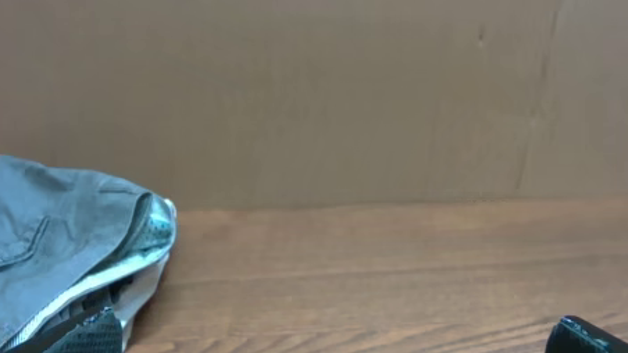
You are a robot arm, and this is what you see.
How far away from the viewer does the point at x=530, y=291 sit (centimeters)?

48.0

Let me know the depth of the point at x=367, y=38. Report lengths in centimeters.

55.0

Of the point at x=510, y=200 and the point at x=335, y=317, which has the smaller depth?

point at x=335, y=317

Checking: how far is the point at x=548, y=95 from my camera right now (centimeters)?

60.6

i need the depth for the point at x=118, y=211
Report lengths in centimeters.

39.9

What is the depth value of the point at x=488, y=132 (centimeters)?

62.4

